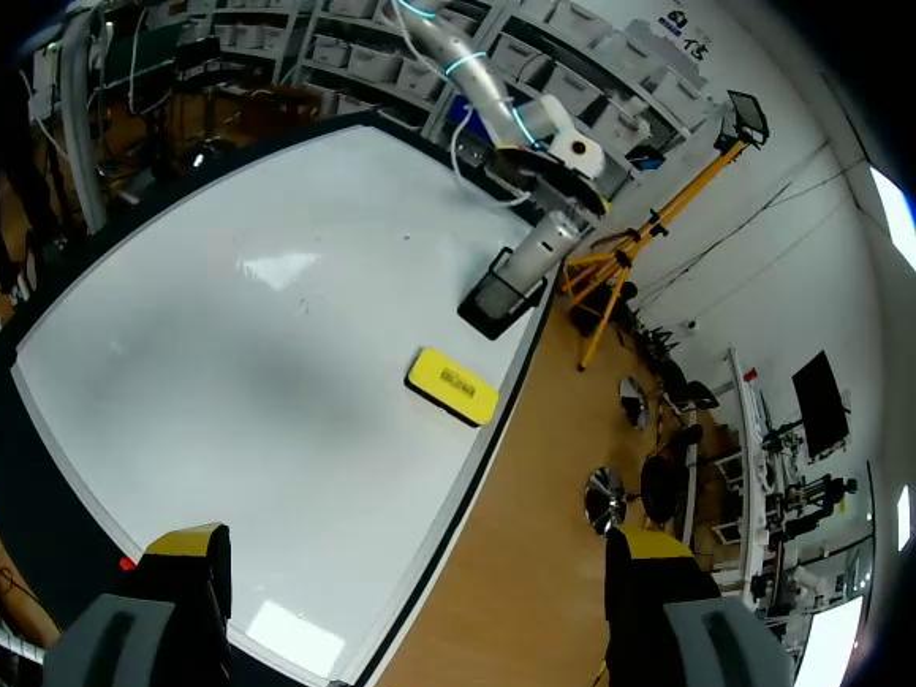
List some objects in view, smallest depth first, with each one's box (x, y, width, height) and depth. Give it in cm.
yellow whiteboard eraser: [405, 347, 93, 80], 38.3 cm
yellow tripod: [562, 139, 194, 231], 177.4 cm

